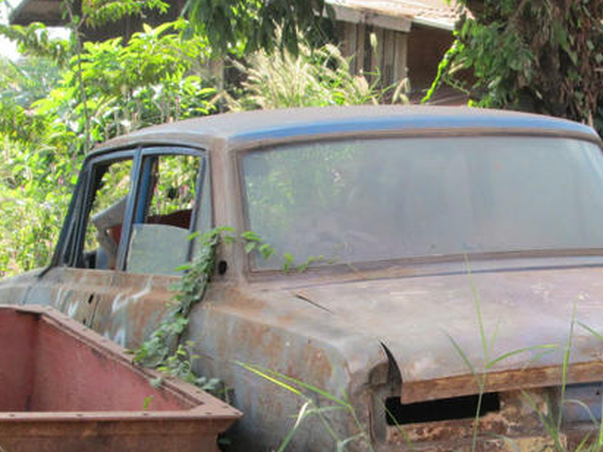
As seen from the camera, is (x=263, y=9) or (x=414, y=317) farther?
(x=263, y=9)

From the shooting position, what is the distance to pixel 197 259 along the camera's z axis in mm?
4130

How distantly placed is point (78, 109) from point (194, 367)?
6991 mm

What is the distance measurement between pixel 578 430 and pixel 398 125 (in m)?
1.54

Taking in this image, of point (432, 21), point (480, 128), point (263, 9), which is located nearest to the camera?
point (480, 128)

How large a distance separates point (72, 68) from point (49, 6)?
7.82 m

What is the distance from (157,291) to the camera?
4508mm

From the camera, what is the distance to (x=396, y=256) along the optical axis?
409 cm

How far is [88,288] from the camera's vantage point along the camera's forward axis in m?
5.20

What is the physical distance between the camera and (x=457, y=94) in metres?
12.5

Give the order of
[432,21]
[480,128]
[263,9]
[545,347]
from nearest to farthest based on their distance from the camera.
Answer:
[545,347], [480,128], [263,9], [432,21]

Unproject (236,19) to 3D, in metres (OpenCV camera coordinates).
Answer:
(-0.47, -1.54, 9.65)

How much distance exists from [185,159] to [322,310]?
1.56 m

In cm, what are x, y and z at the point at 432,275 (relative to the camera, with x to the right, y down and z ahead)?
(42, 16, 397)

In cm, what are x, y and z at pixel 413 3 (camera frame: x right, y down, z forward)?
(126, -250, 1428)

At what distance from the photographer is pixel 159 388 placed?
345 centimetres

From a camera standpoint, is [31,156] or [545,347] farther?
[31,156]

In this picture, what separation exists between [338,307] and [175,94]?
711cm

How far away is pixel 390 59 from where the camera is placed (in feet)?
44.3

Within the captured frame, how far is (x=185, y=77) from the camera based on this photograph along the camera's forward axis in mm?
11348

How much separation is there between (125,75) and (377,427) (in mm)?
7840

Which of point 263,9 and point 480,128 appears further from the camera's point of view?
point 263,9

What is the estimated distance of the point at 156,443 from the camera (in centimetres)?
307
